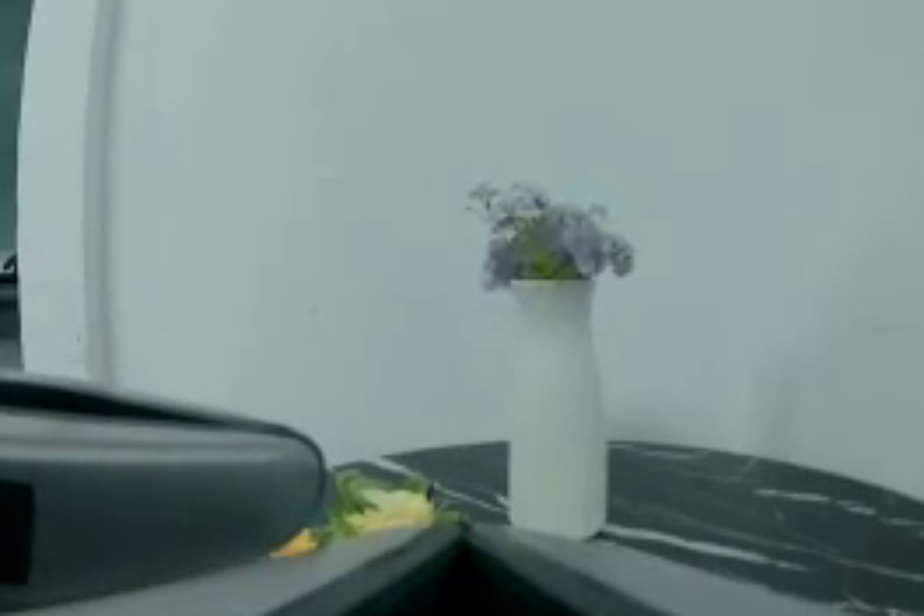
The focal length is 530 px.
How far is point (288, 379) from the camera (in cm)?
68.8
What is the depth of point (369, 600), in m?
0.078
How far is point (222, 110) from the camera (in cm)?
66.0
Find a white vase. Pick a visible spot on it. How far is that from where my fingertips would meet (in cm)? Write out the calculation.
Where the fingertips would meet: pixel (450, 523), depth ≈ 10.7 cm
White vase: pixel (554, 362), depth ≈ 45.9 cm
Forward = object depth - fingertip depth = 45.9 - 10.7 = 35.2 cm
Right of the fingertips ≈ 7.0 cm
Down from the fingertips ≈ 2.4 cm
Distance = sqrt(forward^2 + right^2 + down^2) = sqrt(35.2^2 + 7.0^2 + 2.4^2) = 36.0 cm
